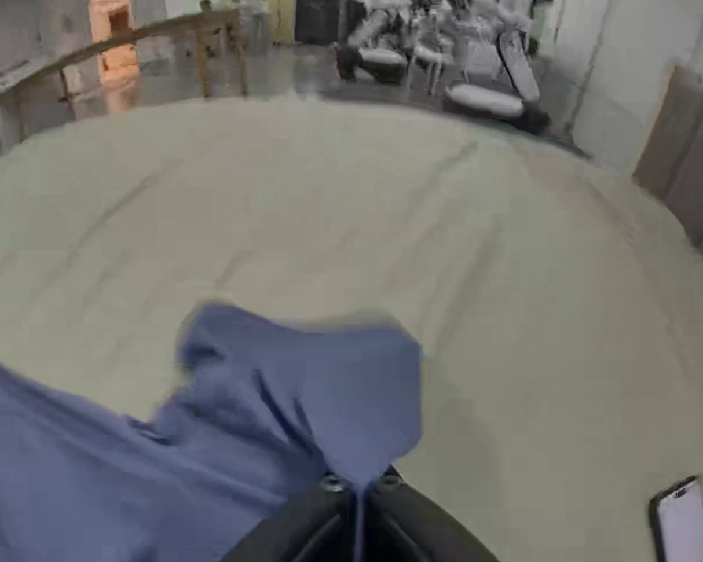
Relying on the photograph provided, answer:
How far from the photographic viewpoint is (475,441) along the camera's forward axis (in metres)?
0.174

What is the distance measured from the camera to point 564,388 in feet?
0.665

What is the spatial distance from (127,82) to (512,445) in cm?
720.6

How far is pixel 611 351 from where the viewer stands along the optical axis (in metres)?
0.230

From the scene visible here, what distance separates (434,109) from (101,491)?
2.967 meters

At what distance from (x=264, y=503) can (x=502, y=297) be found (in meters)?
0.240

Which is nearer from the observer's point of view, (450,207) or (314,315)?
(314,315)

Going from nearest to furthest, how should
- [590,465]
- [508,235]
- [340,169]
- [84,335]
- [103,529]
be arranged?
[103,529] → [590,465] → [84,335] → [508,235] → [340,169]

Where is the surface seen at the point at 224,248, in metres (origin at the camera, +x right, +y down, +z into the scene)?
(-0.115, -0.032, 0.287)

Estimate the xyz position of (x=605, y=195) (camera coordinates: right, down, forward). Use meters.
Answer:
(0.476, -0.180, 0.492)

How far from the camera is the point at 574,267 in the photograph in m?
0.310

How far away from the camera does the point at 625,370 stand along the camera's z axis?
0.707 feet

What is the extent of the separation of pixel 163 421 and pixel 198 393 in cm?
3.9

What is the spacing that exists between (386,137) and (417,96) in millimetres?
2834

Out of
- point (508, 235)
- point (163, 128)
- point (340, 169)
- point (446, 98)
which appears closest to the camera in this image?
point (508, 235)

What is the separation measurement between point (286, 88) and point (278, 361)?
3487mm

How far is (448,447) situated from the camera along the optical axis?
171mm

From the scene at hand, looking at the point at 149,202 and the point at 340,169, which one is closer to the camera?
the point at 149,202

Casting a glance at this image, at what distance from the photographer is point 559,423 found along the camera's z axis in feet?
0.598

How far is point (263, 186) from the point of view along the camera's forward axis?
0.376m

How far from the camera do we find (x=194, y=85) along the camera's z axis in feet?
11.393

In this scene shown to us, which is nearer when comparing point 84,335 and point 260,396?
point 260,396

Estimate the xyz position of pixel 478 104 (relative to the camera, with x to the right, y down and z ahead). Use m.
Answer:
(0.772, -1.128, 1.790)
